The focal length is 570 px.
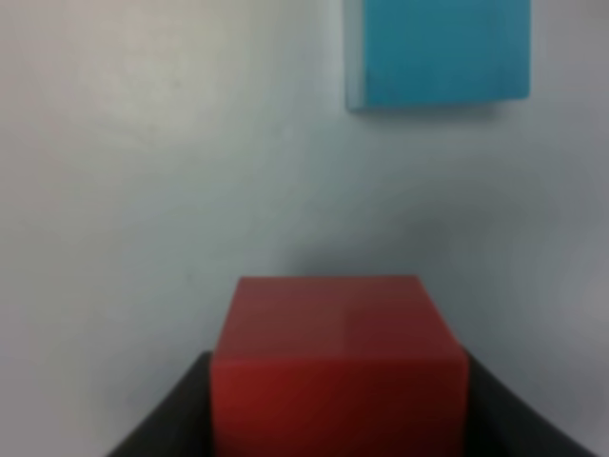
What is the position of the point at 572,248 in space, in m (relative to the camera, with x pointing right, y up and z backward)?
(0.089, -0.005, -0.190)

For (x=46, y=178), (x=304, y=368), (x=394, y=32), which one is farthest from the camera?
(x=46, y=178)

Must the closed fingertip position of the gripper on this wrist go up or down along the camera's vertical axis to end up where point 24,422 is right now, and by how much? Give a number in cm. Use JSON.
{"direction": "down", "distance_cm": 2.9}

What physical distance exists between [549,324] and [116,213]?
0.477 feet

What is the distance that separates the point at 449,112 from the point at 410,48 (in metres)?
0.05

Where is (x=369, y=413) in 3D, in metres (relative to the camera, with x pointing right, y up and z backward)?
(0.012, -0.032, -0.103)

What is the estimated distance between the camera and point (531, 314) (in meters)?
0.19

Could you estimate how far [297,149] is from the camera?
178 millimetres

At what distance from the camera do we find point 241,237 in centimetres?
18.1

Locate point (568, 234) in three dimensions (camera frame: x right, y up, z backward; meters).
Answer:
(0.087, -0.001, -0.189)

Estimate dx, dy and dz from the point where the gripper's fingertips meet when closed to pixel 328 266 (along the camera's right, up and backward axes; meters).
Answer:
(0.004, 0.020, -0.065)

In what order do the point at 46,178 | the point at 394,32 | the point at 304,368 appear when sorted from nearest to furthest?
the point at 304,368 < the point at 394,32 < the point at 46,178

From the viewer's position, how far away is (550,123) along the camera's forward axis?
7.22 inches

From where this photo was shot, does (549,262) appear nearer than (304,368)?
No

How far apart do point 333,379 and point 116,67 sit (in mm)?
118

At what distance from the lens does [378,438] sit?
104 mm

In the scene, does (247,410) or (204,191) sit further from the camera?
(204,191)

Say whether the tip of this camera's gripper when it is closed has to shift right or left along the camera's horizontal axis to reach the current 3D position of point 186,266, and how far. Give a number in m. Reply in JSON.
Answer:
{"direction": "left", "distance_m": 0.041}

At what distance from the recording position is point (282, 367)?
0.10 m

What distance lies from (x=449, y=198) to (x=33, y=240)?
130 mm

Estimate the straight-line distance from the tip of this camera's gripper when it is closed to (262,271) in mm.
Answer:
68

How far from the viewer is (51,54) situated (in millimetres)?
168

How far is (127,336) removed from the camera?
0.18m

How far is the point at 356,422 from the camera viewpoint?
0.338ft

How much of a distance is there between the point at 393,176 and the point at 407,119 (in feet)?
0.06

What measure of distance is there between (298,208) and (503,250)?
69 millimetres

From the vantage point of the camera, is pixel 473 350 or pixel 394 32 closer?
pixel 394 32
